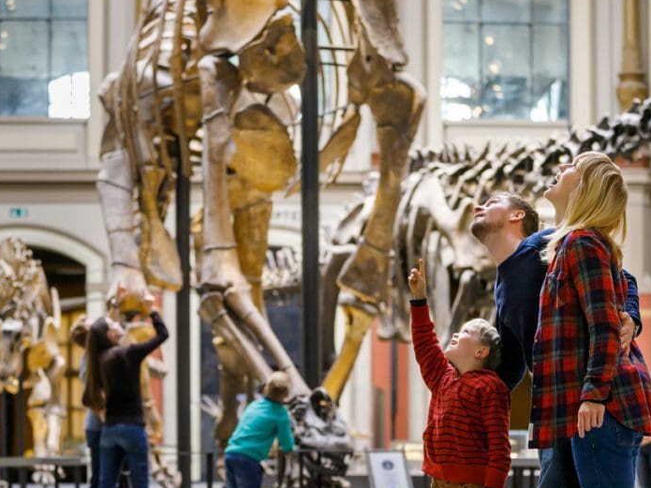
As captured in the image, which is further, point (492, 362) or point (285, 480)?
point (285, 480)

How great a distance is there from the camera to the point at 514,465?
11.2 metres

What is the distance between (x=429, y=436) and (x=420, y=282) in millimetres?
651

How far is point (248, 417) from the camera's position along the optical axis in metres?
9.88

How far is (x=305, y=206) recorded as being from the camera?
10.9 metres

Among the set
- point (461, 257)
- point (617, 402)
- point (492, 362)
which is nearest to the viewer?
point (617, 402)

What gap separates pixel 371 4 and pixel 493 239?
546 cm

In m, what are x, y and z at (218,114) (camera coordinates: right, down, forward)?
(-0.69, -0.84, 11.00)

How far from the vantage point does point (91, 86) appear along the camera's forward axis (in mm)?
25232

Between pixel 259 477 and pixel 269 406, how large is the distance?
0.42m

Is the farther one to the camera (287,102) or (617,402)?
(287,102)

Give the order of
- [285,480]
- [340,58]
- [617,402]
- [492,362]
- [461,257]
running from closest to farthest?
[617,402] → [492,362] → [285,480] → [461,257] → [340,58]

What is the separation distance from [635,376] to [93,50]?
20.6 m

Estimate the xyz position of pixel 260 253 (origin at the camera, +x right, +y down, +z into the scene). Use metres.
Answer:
(-0.48, 0.07, 12.57)

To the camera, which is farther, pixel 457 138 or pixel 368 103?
pixel 457 138

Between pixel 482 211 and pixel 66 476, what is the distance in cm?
1653

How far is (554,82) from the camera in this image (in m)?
25.7

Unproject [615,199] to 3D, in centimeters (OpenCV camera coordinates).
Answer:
(91, -14, 528)

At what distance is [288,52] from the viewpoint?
1119 centimetres

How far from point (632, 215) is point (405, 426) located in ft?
15.0

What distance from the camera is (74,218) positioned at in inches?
982

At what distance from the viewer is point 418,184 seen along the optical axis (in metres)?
13.8

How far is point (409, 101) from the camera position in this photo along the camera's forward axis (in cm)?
1128
